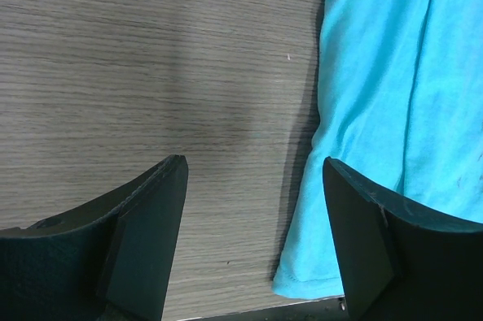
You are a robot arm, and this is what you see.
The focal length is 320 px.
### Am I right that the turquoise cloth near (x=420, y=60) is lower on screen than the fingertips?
No

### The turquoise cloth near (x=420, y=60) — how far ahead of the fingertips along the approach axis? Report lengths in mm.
90mm

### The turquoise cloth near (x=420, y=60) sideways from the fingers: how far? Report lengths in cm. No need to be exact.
Right 11cm

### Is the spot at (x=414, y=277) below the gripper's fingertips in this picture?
Yes

